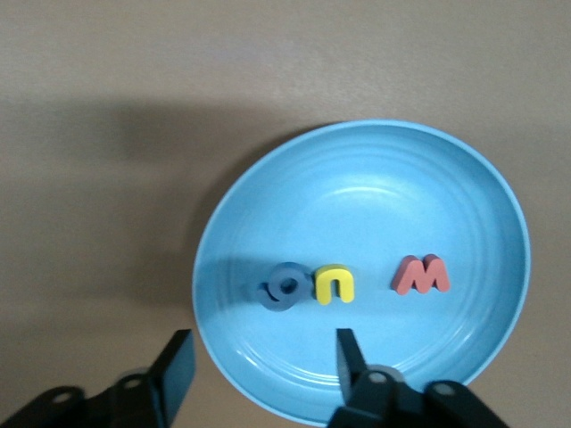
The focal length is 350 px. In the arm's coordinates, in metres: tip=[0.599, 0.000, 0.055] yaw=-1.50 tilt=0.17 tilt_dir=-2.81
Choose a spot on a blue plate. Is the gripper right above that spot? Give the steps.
Blue plate: pixel (361, 195)
Going straight down, the gripper lands at: (265, 290)
Error right in the picture ≈ 0.059 m
Error up in the picture ≈ 0.057 m
Picture right, in the arm's axes = (cos(yaw), sin(yaw)) = (cos(-1.50), sin(-1.50)) = (0.071, -0.997)
Picture up, in the arm's axes = (-sin(yaw), cos(yaw)) = (0.997, 0.071)
Move = error right × picture right + error up × picture up = 0.059 × (0.071, -0.997) + 0.057 × (0.997, 0.071) = (0.061, -0.055) m
Target = tip + move = (0.599, 0.000) + (0.061, -0.055) = (0.660, -0.055) m
Length of the move = √(0.061² + (-0.055)²) = 0.082 m
Lined up (within 0.02 m)? 0.082 ≥ 0.02, so no
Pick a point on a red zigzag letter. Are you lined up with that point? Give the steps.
Red zigzag letter: pixel (415, 274)
Going straight down, the gripper lands at: (265, 290)
Error right in the picture ≈ 0.094 m
Error up in the picture ≈ 0.007 m
Picture right, in the arm's axes = (cos(yaw), sin(yaw)) = (cos(-1.50), sin(-1.50)) = (0.071, -0.997)
Picture up, in the arm's axes = (-sin(yaw), cos(yaw)) = (0.997, 0.071)
Move = error right × picture right + error up × picture up = 0.094 × (0.071, -0.997) + 0.007 × (0.997, 0.071) = (0.014, -0.093) m
Target = tip + move = (0.599, 0.000) + (0.014, -0.093) = (0.613, -0.093) m
Length of the move = √(0.014² + (-0.093)²) = 0.094 m
Lined up (within 0.02 m)? 0.094 ≥ 0.02, so no
